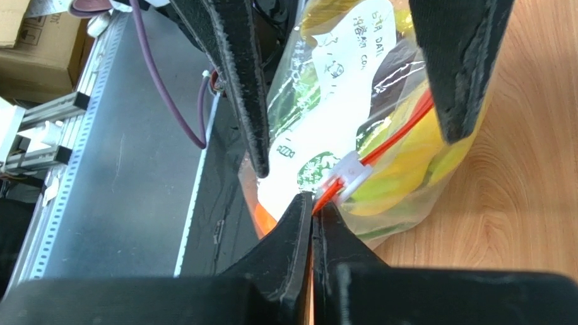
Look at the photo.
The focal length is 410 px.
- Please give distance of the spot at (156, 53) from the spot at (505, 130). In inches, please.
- approximately 23.0 inches
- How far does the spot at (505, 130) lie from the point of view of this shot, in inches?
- approximately 11.8 inches
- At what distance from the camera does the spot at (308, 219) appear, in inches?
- approximately 4.6 inches
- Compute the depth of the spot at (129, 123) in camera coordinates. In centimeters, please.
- approximately 67.6 centimeters
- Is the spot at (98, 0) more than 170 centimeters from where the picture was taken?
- no
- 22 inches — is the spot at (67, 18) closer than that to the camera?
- no
